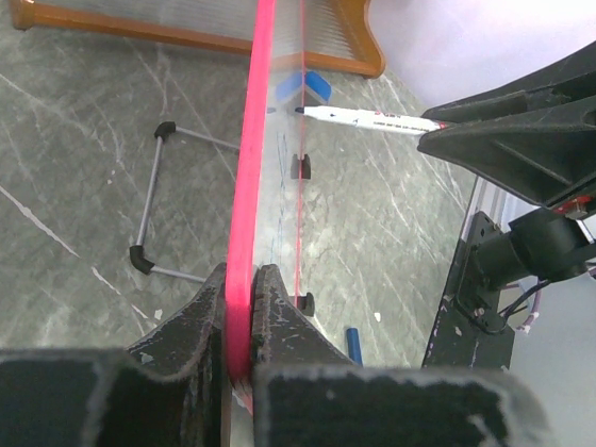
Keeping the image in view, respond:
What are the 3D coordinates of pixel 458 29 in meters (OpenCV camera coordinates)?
(0.253, -0.309, 0.741)

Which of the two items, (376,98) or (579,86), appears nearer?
(579,86)

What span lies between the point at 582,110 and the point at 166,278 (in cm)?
30.1

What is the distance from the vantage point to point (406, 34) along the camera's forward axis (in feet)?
2.561

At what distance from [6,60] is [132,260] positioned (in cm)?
20.4

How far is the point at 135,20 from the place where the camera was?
47.6 centimetres

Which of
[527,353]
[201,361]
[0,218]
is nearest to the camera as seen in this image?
[201,361]

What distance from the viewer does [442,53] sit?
0.776m

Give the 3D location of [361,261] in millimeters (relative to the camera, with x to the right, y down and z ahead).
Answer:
(70, 42, 521)

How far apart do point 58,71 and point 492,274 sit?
55.7 centimetres

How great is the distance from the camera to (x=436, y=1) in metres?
0.728

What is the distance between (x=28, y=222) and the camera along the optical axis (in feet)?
1.067

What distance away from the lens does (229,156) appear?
47.3cm

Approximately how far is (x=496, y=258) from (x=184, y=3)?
0.500 m

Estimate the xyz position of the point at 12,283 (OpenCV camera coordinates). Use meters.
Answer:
(-0.197, 0.042, 0.303)

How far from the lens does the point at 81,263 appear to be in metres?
0.337

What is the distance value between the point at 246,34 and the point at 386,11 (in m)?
0.306

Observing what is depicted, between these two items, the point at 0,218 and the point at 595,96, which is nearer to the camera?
the point at 595,96

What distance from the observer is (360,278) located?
0.509 meters

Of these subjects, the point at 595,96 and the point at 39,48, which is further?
the point at 39,48

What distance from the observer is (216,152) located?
46.3 cm

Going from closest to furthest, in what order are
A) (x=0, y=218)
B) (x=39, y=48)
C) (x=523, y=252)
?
(x=0, y=218), (x=39, y=48), (x=523, y=252)

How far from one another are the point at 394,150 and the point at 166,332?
23.96 inches
